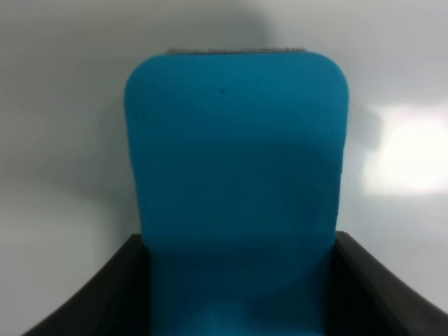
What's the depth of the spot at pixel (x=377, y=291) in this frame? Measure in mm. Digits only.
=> 102
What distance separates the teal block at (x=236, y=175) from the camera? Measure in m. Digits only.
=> 0.102
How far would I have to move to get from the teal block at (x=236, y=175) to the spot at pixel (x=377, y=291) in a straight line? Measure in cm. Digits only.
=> 4.3
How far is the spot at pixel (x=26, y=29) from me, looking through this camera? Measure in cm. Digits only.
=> 15.4
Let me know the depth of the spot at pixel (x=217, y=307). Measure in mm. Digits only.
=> 112
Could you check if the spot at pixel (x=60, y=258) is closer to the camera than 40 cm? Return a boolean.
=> True
